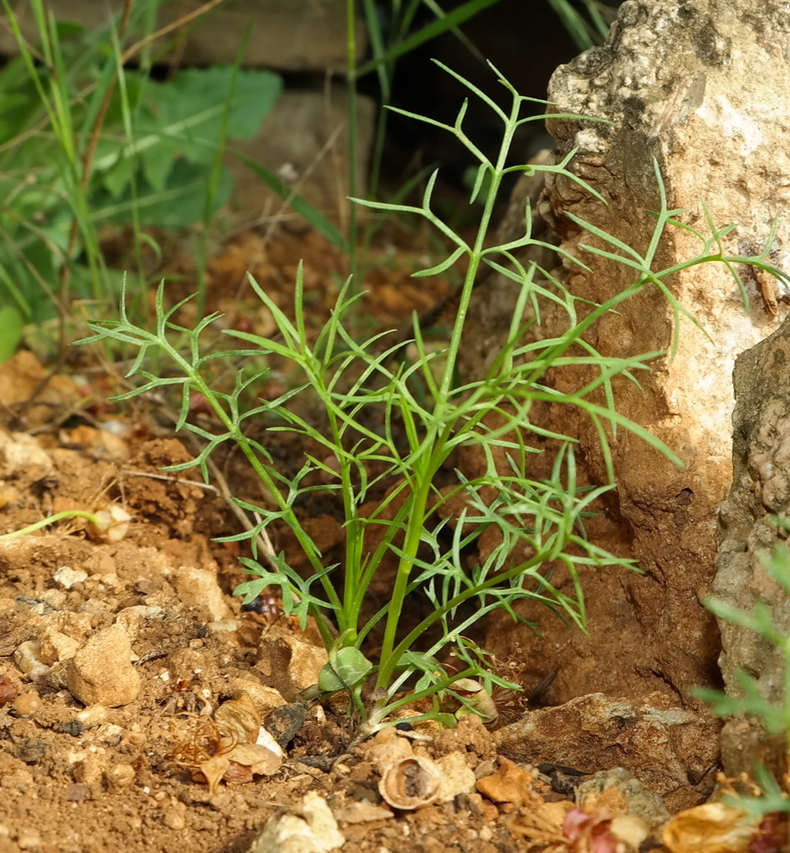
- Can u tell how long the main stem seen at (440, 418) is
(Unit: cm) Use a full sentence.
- The longest side of the main stem seen at (440, 418) is approximately 15.7 centimeters.
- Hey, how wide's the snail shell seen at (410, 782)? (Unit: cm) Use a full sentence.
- The real width of the snail shell seen at (410, 782) is roughly 1.6 centimeters.
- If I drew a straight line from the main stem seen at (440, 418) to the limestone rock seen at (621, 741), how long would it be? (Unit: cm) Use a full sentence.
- Measured in 3D, the distance from the main stem seen at (440, 418) to the limestone rock seen at (621, 741) is 11.1 centimeters.
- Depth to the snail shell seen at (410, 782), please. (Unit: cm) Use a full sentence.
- The snail shell seen at (410, 782) has a depth from the camera of 37.3 centimeters.
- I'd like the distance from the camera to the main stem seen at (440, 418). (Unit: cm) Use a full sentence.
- Relative to the camera, the main stem seen at (440, 418) sits at a depth of 35.8 centimeters.
